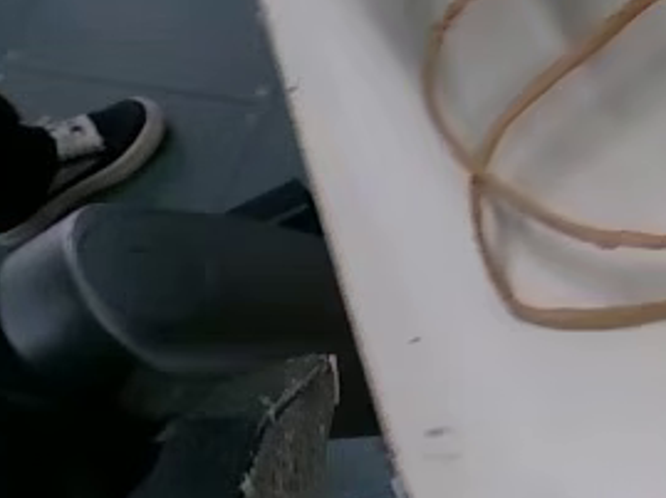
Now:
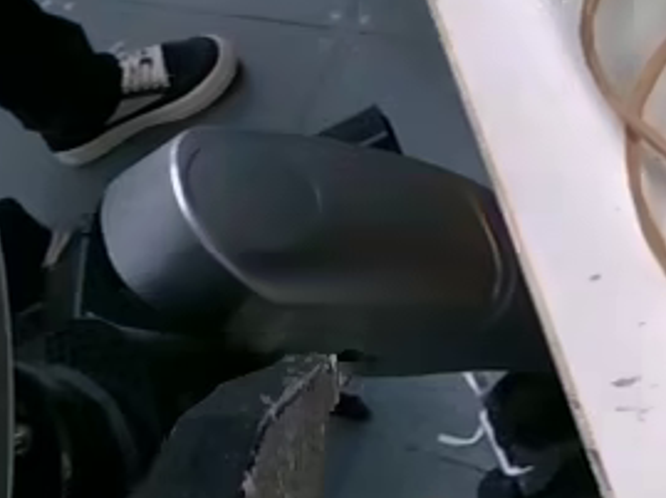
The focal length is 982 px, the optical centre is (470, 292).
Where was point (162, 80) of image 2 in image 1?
[96, 144]
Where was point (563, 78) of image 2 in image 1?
[418, 142]
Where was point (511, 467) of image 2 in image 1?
out of view
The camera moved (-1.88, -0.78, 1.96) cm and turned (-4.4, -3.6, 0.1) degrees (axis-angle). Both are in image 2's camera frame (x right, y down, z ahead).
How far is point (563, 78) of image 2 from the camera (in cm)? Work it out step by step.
Match in image 1: (418, 142)
Lens distortion: small
Corrected for the turn = (418, 142) rotated by (4.4, 3.6, -0.1) degrees = (479, 64)
Parallax in x = 479 − 563 = -84 px
Pixels from centre = 479 − 470 = 9 px
Depth = (focal length × move right − pixels from centre × move ahead) ÷ parallax = (982 × (-1.88) − 9 × 1.96) ÷ (-84) = (-1846.16 − 17.64) ÷ (-84) = -1863.8 ÷ (-84) = 22.2 cm
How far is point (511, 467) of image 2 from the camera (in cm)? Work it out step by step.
Match in image 1: out of view, so can't triangulate
Estimated depth ≈ 84.3 cm
